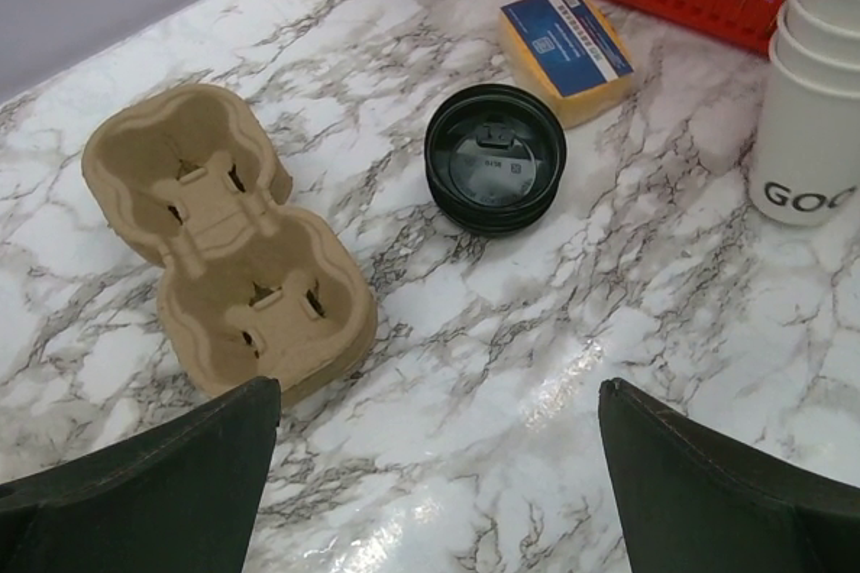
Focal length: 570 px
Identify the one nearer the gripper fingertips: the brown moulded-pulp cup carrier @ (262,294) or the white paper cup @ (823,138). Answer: the brown moulded-pulp cup carrier
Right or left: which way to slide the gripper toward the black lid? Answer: right
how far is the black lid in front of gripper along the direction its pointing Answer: approx. 25.4 centimeters
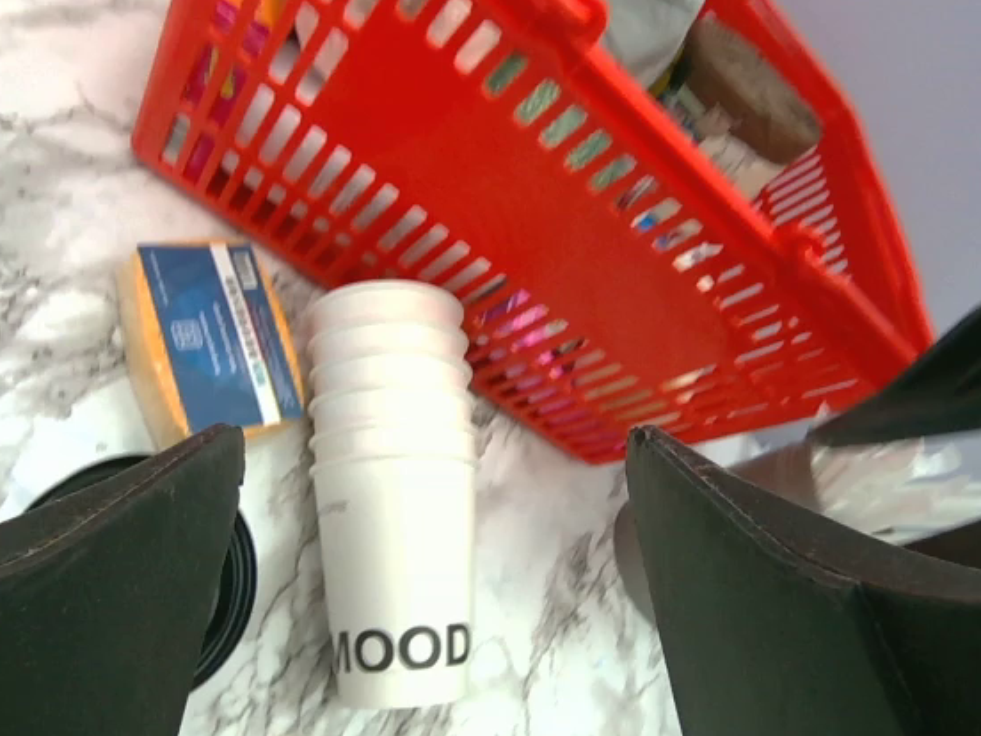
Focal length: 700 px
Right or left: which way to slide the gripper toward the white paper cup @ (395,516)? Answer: left
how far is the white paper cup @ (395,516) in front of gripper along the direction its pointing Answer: approx. 6.5 centimeters
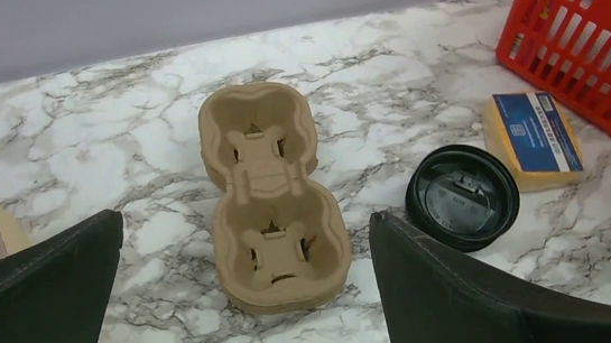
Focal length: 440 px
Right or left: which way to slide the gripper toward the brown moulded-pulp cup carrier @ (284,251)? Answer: right
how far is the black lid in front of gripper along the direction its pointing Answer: approx. 15.6 centimeters
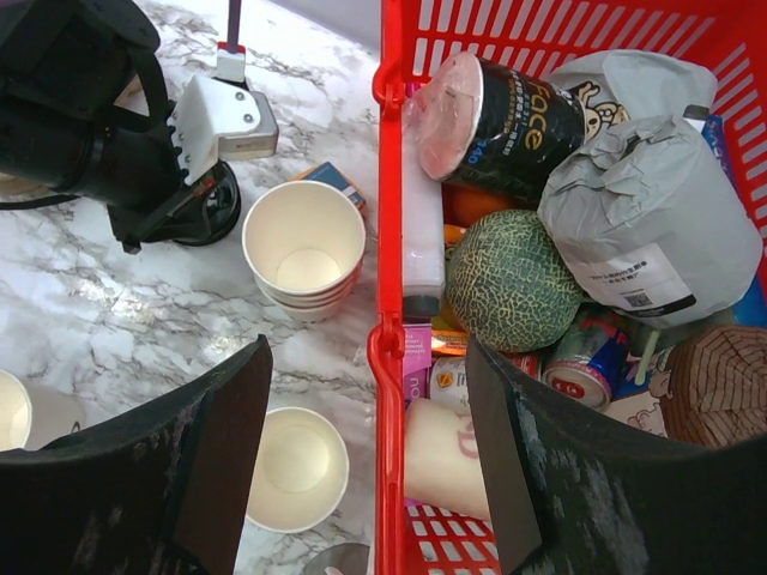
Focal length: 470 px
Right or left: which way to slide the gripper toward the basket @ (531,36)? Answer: right
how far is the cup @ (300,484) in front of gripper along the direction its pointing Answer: approx. 4.7 centimeters
